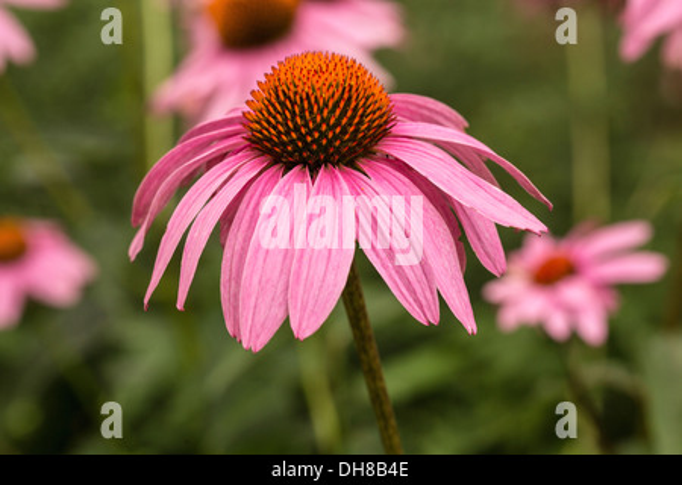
<question>Guess how far the drooping petal at pixel 269,270 is from the lens.
[A] 6.1 inches
[B] 10.2 inches</question>
<answer>B</answer>
<question>How much is the width of the flower center cone at pixel 319,111?
[A] 1.4 inches
[B] 1.0 inches</question>
<answer>A</answer>
<question>How long is it, the echinacea flower at pixel 328,168?
[A] 6.1 inches
[B] 3.7 inches</question>
<answer>B</answer>
<question>How wide do my fingers need to spread to hold the drooping petal at pixel 269,270?</question>
<answer>0.4 inches</answer>
